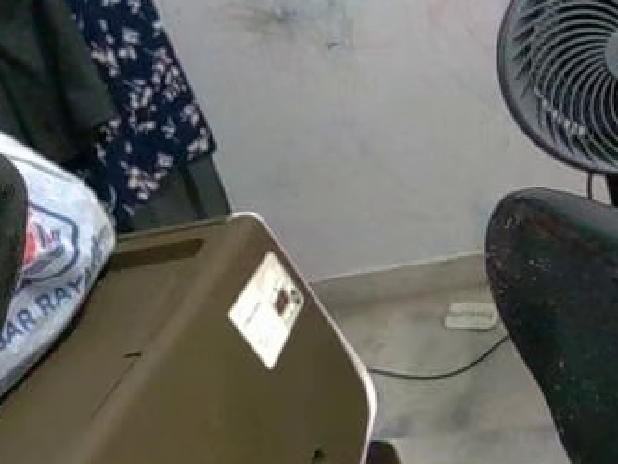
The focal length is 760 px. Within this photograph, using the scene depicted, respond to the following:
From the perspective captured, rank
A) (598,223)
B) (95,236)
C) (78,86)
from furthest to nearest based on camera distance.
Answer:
(78,86) → (95,236) → (598,223)

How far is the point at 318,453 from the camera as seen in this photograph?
56.3cm

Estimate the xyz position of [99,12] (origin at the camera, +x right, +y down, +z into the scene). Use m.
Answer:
(-0.377, -0.397, 1.301)

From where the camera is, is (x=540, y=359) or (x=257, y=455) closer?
(x=540, y=359)

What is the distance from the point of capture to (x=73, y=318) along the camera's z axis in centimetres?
58.6

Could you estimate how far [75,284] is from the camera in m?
0.552

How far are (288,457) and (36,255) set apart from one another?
0.219 m

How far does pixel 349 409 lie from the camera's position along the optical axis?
0.622 meters

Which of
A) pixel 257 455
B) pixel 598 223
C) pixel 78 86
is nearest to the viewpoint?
pixel 598 223

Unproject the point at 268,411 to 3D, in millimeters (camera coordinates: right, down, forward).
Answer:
(-29, 120, 525)

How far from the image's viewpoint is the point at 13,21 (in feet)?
3.491

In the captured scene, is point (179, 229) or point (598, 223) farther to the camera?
point (179, 229)

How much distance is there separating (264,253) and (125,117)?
31.94 inches

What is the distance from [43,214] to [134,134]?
2.614 ft

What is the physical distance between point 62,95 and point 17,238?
1083 mm

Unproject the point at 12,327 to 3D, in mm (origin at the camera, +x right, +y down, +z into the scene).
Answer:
(-201, 65, 500)

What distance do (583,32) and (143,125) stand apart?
83.7 centimetres

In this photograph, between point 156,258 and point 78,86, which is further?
point 78,86

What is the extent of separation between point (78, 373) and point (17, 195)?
41.2 centimetres

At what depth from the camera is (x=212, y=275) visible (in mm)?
543

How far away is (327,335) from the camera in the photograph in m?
0.634

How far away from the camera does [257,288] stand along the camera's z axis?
57.1 cm

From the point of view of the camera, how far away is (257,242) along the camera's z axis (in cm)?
60.1
